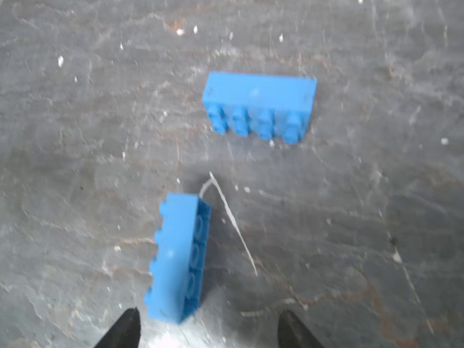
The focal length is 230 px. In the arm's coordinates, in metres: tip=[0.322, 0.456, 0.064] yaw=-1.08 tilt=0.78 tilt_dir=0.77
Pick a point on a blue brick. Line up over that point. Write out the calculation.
Blue brick: at (264, 105)
Where the gripper would land: (228, 299)
Offset right in the picture ≈ 0.030 m
Offset up in the picture ≈ 0.102 m
Picture right, in the arm's axes = (cos(yaw), sin(yaw)) = (cos(-1.08), sin(-1.08)) = (0.471, -0.882)
Picture up, in the arm's axes = (-sin(yaw), cos(yaw)) = (0.882, 0.471)
Move = offset right × picture right + offset up × picture up = 0.030 × (0.471, -0.882) + 0.102 × (0.882, 0.471) = (0.104, 0.022) m
Target = tip + move = (0.322, 0.456) + (0.104, 0.022) = (0.426, 0.478) m
Distance to move = √(0.104² + 0.022²) = 0.106 m
Already lined up (within 0.02 m)? 0.106 ≥ 0.02, so no
